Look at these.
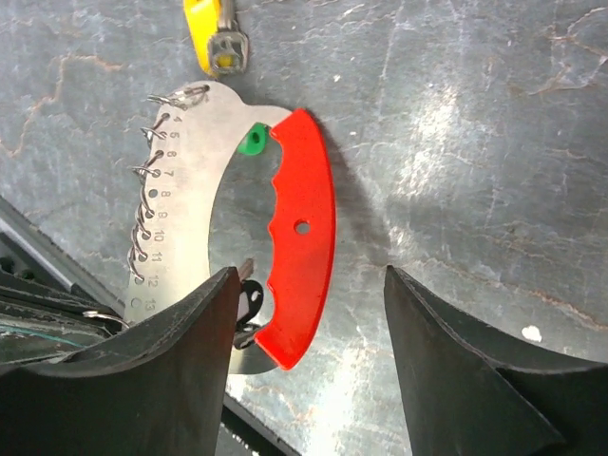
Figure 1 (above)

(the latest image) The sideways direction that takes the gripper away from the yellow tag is right.
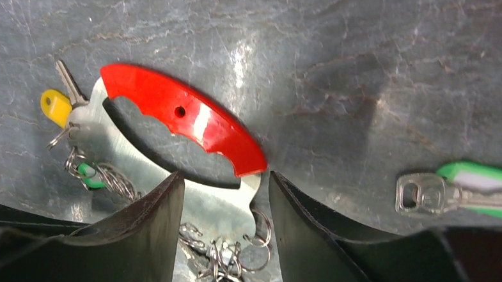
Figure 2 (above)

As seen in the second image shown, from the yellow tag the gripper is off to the right.
